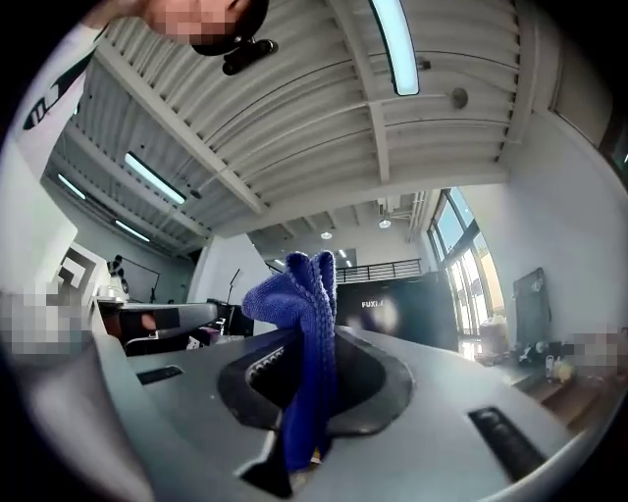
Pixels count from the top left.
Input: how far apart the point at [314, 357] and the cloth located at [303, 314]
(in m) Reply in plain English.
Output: Straight-line distance, the point at [314, 357] to the cloth located at [303, 314]: 0.03 m.
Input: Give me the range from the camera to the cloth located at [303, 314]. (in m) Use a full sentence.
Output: The picture puts the cloth located at [303, 314] at a depth of 0.09 m.
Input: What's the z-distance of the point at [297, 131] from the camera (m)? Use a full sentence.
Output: Relative to the camera, the point at [297, 131] sits at a depth of 1.38 m.
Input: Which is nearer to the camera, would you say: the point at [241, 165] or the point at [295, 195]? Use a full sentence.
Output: In the depth comparison of the point at [241, 165] and the point at [295, 195], the closer one is the point at [241, 165].
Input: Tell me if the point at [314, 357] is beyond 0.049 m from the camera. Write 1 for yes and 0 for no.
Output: 1
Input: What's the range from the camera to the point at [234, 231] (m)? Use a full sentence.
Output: The picture puts the point at [234, 231] at a depth of 2.80 m.
